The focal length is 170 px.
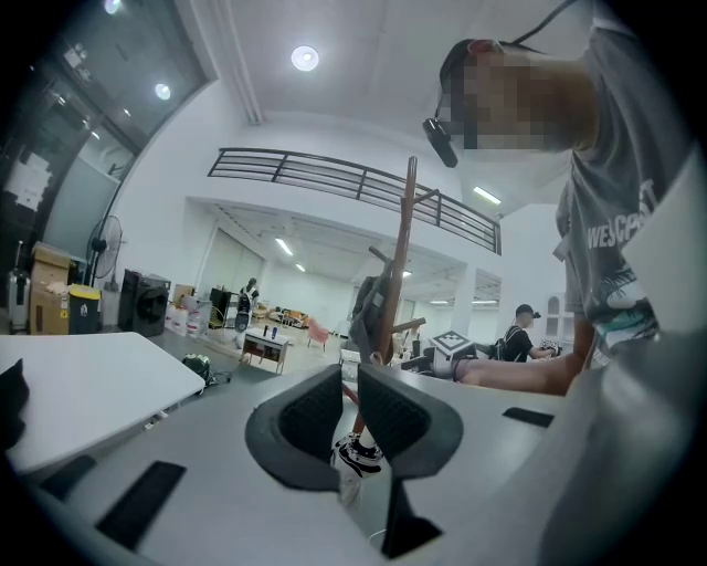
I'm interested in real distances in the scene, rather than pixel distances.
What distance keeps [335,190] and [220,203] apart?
6.835ft

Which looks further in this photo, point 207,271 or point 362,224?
point 207,271

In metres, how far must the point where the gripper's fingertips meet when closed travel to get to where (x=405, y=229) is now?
0.427

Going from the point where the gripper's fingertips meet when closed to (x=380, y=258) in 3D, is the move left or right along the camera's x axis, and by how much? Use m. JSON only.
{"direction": "right", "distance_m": 0.083}

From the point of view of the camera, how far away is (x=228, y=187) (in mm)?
2272

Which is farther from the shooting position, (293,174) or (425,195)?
(293,174)

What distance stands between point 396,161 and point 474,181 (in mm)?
2497

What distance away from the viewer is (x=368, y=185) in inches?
105.43

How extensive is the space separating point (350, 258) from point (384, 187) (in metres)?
2.098

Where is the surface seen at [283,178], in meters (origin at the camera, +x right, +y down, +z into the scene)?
(-1.156, -1.857, 2.563)

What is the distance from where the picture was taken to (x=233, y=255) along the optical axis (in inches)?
174.67

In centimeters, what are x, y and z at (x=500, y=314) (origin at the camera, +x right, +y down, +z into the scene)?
(278.3, 57.1, 241.1)

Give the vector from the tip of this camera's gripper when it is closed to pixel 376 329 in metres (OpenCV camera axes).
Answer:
(0.062, 0.066, 0.304)

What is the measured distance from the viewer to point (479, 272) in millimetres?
2692

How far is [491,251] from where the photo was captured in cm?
265.9

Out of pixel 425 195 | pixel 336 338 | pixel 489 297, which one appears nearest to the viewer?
pixel 425 195

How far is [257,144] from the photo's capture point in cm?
262.1

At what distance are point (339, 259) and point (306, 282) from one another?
9.640ft

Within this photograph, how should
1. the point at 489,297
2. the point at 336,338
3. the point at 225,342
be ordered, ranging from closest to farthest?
1. the point at 225,342
2. the point at 489,297
3. the point at 336,338

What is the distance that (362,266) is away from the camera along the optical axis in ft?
16.070

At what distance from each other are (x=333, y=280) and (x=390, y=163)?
519.1 cm

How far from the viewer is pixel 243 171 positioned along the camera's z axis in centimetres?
246.7

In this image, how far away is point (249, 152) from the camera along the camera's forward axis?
2.506 metres

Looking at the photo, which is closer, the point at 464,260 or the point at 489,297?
the point at 464,260

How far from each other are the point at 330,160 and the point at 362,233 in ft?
5.177

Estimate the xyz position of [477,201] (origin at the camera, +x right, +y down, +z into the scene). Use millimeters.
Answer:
(3910, -2481, 4033)

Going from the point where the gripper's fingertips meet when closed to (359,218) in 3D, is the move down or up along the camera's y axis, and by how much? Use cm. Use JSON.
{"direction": "up", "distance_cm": 104.1}
